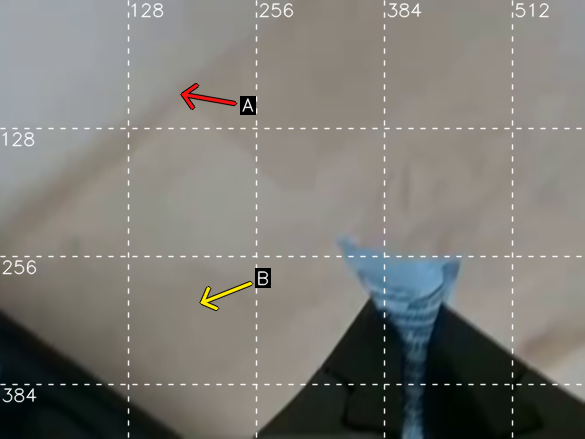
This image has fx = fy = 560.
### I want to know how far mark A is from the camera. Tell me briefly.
It's about 0.197 m away.

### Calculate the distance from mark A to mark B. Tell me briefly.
Around 0.086 m, point to point.

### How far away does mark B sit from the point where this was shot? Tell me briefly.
Around 0.234 m.

